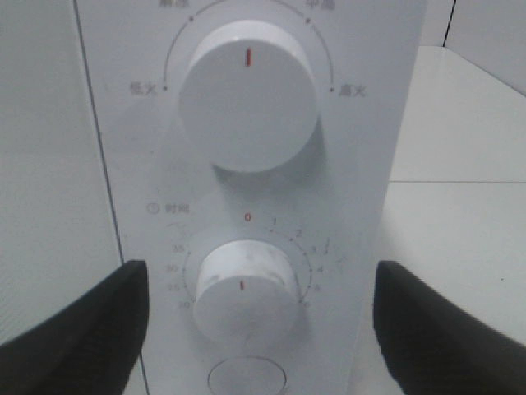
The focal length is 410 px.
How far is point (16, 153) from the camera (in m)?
0.13
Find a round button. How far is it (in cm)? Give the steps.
Pixel: (249, 106)
Endpoints: (234, 22), (258, 170)
Apparent size = sqrt((258 - 234)**2 + (170 - 22)**2) = 150 px
Real size ~ 4.0 cm
Depth = focal length * real size / apparent size = 410 * 4.0 / 150 = 10.9 cm
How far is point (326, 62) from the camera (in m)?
0.12
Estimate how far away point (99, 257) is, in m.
0.15
